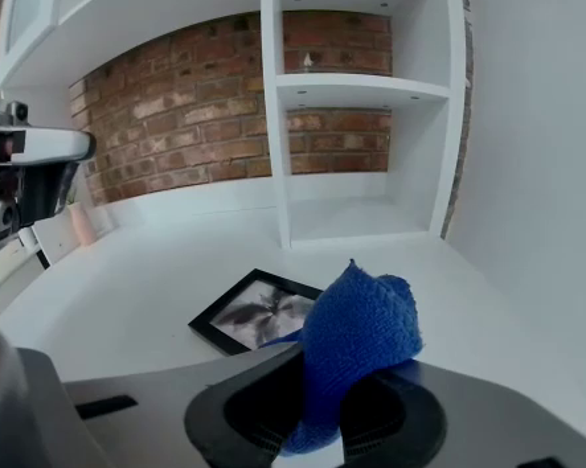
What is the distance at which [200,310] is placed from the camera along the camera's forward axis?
0.239 m

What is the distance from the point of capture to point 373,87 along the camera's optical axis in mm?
238

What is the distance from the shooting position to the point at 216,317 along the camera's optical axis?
0.212 m

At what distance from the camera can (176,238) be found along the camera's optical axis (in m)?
0.443

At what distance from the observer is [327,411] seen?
0.076 m

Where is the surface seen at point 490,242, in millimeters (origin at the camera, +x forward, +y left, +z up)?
(460, -616, -17)

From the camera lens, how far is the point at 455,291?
8.34 inches

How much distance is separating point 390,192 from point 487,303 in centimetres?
36.7

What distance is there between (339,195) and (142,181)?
0.652m

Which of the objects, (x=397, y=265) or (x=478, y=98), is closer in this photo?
(x=397, y=265)

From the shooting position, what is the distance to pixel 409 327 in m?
0.067

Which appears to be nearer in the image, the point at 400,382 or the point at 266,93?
the point at 400,382

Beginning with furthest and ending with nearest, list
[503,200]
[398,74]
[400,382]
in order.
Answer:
[503,200] > [398,74] > [400,382]

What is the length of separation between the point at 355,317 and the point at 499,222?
684 millimetres

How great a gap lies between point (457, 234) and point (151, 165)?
3.669ft

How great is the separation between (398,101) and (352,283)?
39.5 cm

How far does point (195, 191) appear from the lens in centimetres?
54.4

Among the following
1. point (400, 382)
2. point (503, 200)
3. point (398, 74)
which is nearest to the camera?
point (400, 382)

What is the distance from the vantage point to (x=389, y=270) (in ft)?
0.875

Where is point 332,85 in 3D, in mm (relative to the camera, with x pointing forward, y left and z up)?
(237, -48, 202)

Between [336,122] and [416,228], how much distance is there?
0.377 metres

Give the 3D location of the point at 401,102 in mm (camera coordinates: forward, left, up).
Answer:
(321, -201, 261)

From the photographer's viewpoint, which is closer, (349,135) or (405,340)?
(405,340)
